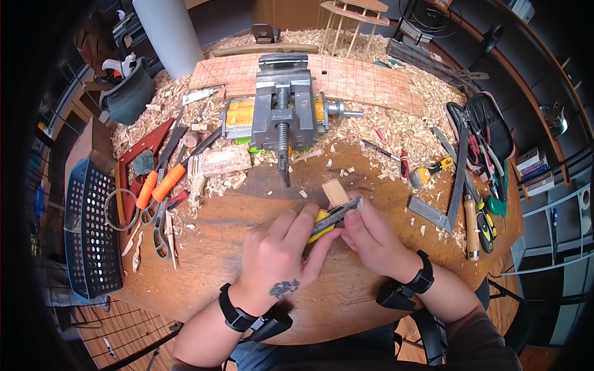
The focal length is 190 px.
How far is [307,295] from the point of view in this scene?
0.901 feet

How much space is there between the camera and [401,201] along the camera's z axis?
1.065ft

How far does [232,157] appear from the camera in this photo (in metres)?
0.30

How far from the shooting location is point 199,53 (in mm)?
339

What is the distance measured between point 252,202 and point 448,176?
1.347 ft

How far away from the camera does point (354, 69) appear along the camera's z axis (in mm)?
343

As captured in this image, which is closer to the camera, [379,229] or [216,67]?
[379,229]

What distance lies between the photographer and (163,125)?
0.30m

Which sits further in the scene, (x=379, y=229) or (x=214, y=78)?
(x=214, y=78)

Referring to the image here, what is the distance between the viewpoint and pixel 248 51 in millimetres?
321

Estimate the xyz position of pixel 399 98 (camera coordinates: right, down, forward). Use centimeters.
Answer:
(18.6, -22.1, 35.5)

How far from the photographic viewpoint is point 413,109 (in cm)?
35.9

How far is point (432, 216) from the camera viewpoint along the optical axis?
315mm

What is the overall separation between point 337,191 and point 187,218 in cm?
26.2

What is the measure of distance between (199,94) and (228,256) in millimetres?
352

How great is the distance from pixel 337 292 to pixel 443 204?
0.906 ft

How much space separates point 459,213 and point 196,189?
20.75 inches

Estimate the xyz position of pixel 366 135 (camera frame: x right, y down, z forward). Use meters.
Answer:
(0.097, -0.119, 0.343)

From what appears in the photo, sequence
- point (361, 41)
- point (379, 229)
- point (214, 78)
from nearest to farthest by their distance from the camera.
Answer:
point (379, 229), point (214, 78), point (361, 41)

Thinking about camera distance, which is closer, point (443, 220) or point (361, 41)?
point (443, 220)

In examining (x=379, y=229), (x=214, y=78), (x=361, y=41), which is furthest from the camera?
(x=361, y=41)

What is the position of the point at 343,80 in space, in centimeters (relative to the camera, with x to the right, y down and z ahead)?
(5.8, -24.7, 34.2)

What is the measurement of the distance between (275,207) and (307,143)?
11.4 cm
